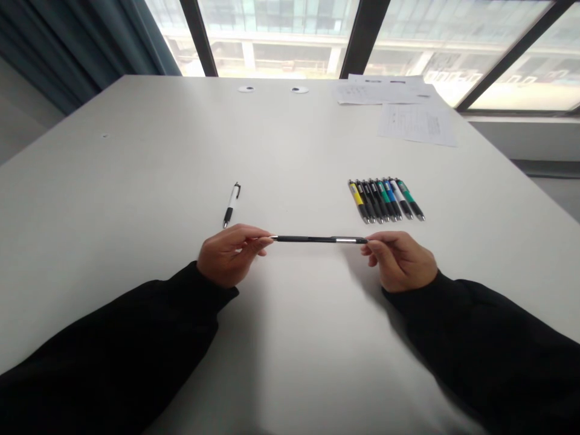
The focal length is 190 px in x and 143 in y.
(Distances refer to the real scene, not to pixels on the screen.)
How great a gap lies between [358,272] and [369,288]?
0.112 ft

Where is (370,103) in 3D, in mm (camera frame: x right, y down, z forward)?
(276, -523, 655)

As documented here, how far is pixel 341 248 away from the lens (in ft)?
1.076

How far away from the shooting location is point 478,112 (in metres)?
1.365

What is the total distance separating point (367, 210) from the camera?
37.6 cm

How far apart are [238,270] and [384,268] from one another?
18.5 cm

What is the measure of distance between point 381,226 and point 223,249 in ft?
0.927

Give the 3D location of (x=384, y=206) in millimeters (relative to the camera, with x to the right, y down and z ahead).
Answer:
(189, -30, 383)

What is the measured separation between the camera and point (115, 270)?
0.355 meters

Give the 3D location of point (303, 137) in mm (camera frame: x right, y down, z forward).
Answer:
(37, -301, 534)

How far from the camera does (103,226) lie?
369 millimetres

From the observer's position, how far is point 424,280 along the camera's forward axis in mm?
226

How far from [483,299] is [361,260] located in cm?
14.5

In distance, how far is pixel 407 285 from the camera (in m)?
0.232

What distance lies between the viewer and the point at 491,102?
4.823 ft

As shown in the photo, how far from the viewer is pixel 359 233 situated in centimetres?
33.8
